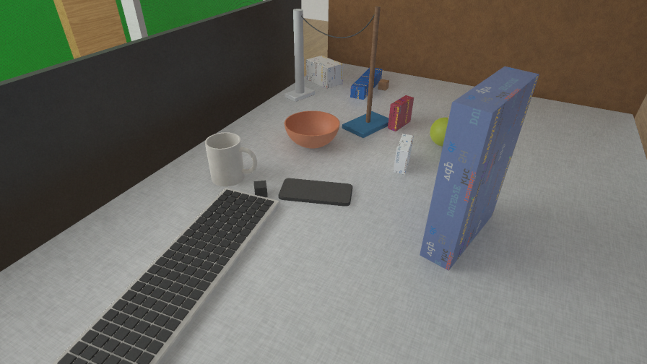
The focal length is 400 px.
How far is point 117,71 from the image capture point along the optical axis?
90.4 centimetres

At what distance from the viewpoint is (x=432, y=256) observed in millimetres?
690

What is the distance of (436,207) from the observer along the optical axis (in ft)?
2.095

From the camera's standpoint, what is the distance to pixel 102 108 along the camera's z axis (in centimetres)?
89.6

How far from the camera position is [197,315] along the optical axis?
0.598 m

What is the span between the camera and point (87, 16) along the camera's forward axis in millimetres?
2205

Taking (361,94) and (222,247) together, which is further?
(361,94)

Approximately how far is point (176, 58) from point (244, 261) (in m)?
0.636

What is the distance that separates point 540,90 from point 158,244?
1238 millimetres

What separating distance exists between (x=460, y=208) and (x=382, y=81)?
818 millimetres

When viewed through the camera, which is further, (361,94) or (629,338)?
(361,94)

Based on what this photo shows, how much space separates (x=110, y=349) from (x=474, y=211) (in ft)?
1.908

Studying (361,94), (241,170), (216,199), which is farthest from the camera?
(361,94)

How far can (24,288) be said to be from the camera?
64.0cm

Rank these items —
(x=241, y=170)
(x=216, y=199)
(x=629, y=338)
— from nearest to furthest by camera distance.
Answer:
(x=629, y=338) < (x=216, y=199) < (x=241, y=170)

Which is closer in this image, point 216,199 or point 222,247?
point 222,247

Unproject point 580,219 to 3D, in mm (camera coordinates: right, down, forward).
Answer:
(517, 76, 797)

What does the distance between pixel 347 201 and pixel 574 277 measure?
0.424 m

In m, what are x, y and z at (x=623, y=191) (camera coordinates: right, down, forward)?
(0.665, 0.022, 0.878)

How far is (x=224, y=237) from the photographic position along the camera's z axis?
0.722 metres

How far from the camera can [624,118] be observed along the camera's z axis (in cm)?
118.6

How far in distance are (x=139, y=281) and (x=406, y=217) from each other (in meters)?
0.499

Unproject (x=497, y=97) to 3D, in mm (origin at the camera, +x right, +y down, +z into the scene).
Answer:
(245, -119, 556)
